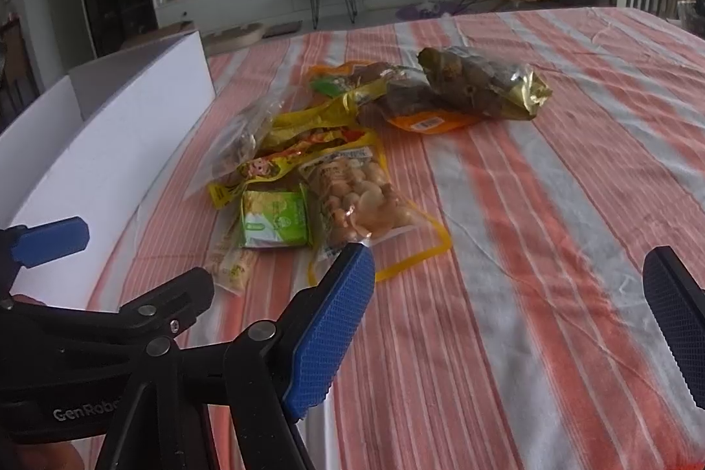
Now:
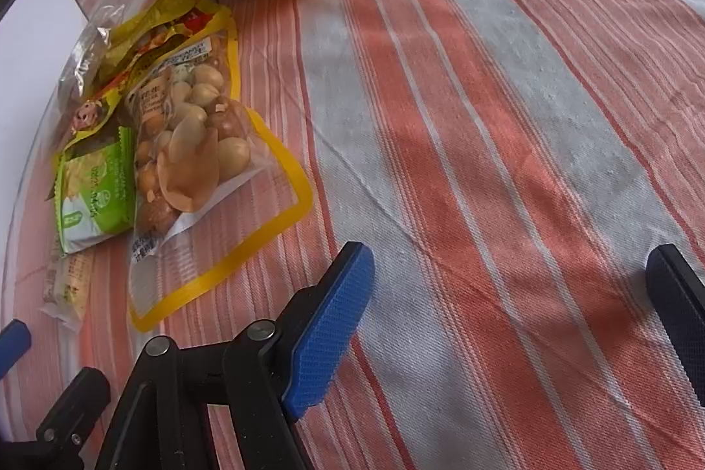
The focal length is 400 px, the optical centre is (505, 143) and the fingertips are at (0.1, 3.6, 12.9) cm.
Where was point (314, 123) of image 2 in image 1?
[445, 212]
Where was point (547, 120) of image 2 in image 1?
[574, 223]
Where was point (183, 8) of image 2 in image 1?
[341, 121]
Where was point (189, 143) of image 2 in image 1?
[373, 203]
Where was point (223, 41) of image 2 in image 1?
[375, 152]
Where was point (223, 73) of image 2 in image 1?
[383, 171]
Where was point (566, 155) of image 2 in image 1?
[583, 240]
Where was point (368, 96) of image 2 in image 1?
[477, 202]
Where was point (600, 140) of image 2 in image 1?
[601, 235]
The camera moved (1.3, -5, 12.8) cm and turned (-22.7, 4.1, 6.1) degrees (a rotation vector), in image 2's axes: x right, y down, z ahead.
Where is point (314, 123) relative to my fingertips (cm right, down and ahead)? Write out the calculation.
Match in image 1: (445, 212)
Lens distortion: too large to triangulate
Depth ~ 14.9 cm
Right of the camera ~ -7.7 cm
Down from the camera ~ -0.8 cm
From the fingertips = (right, down, depth) - fingertips = (-7.7, -0.8, 14.9) - (0.1, 3.6, 12.9) = (-7.8, -4.4, 2.0) cm
Between the fingers? no
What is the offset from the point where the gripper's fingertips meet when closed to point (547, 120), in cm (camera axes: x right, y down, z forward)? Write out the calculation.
Match in image 1: (574, 223)
Lens distortion: small
With the camera's turn undone = (574, 223) rotated by (22.7, -4.1, -6.1) degrees = (544, 56)
Parallax in y = 56 - 120 = -64 px
Pixels from centre = 56 - 143 = -87 px
Depth = (focal length * move down - pixels from centre * move ahead) / parallax = (400 * (-5) - (-87) * 12.8) / (-64) = (-2000 - (-1113.6)) / (-64) = -886.4 / (-64) = 13.8 cm
Right of the camera = (x - centre x) * depth / focal length = (547 - 505) * 13.8 / 400 = 1.4 cm
Down from the camera = (y - centre y) * depth / focal length = (120 - 143) * 13.8 / 400 = -0.8 cm
From the fingertips = (right, down, depth) - fingertips = (1.4, -0.8, 13.8) - (0.1, 3.6, 12.9) = (1.3, -4.4, 0.9) cm
Between the fingers? no
